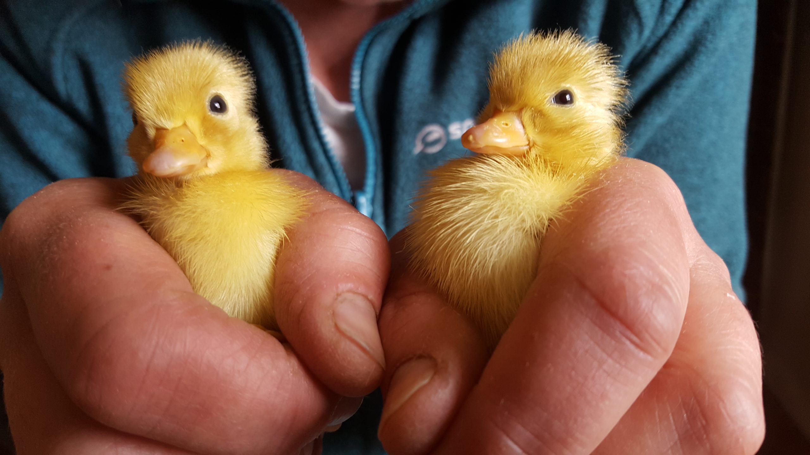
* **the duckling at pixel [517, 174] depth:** 144 millimeters.
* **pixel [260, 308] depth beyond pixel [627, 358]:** 45 millimeters.
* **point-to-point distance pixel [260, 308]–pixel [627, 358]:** 90 millimeters.
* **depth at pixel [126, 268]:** 139 millimeters.
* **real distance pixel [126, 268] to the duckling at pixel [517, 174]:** 94 millimeters.
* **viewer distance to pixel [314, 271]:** 143 millimeters.
